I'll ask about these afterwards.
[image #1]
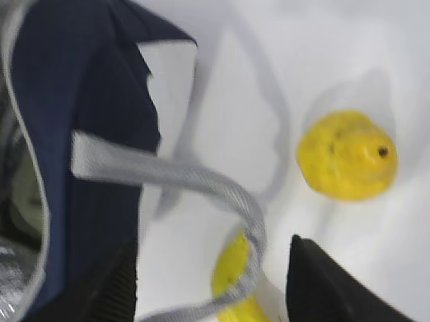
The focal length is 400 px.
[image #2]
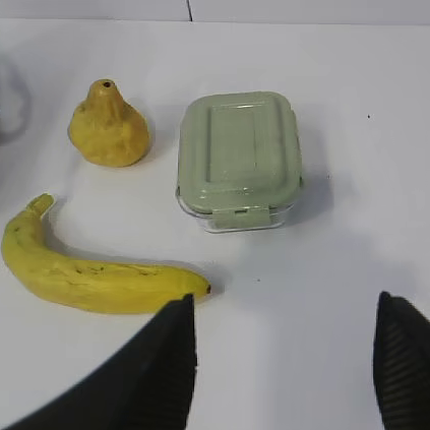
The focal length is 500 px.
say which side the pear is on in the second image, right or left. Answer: Left
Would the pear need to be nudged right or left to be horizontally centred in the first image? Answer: Left
